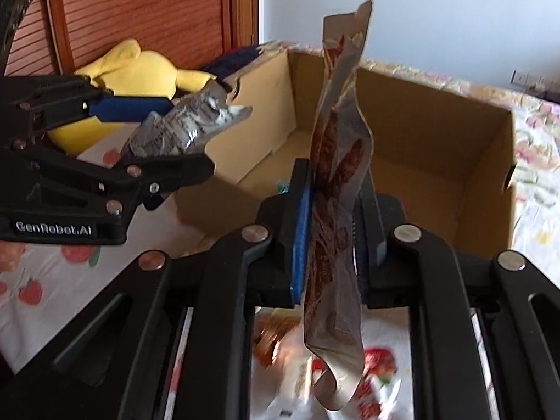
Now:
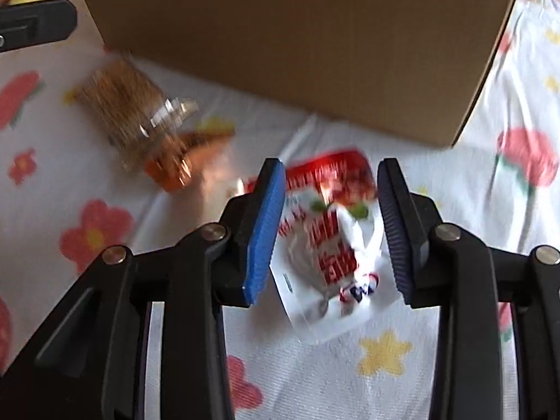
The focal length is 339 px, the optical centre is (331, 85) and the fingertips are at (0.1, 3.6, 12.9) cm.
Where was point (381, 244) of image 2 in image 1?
[397, 396]
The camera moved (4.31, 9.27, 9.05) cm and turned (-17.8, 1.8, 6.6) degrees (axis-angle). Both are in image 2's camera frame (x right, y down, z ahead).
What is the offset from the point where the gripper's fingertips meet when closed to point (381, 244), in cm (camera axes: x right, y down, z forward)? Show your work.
In image 1: (397, 396)
Lens distortion: too large to triangulate
Depth ≈ 14.7 cm
Right of the camera ≈ 2.4 cm
Down from the camera ≈ 7.5 cm
Offset = (right, down, depth) − fingertips = (2.4, 7.5, 14.7) − (0.1, 3.6, 12.9) = (2.3, 3.9, 1.8) cm
Is that point where the fingertips would close? no
